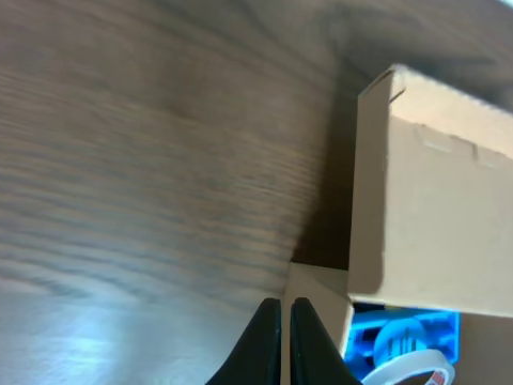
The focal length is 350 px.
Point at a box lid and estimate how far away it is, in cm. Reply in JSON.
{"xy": [452, 215], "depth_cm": 24.6}
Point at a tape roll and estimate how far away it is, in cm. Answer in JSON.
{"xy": [409, 368], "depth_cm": 26.2}
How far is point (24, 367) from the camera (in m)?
0.23
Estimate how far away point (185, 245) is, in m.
0.27
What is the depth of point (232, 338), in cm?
28.4
